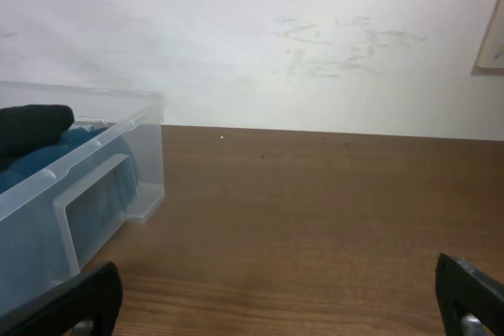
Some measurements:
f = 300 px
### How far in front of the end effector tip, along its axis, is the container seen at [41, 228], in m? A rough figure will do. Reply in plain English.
To be level with the container seen at [41, 228], the gripper must still advance 0.11 m.

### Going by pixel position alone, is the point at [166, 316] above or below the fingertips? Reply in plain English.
In the image, the point at [166, 316] is below the fingertips.

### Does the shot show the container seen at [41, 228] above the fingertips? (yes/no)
Yes.

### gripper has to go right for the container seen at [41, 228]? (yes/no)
No.

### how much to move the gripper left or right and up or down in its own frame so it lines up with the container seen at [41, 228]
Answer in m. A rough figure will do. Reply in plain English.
The sideways and vertical offset from the gripper's axis to the container seen at [41, 228] is 0.17 m to the left and 0.06 m down.

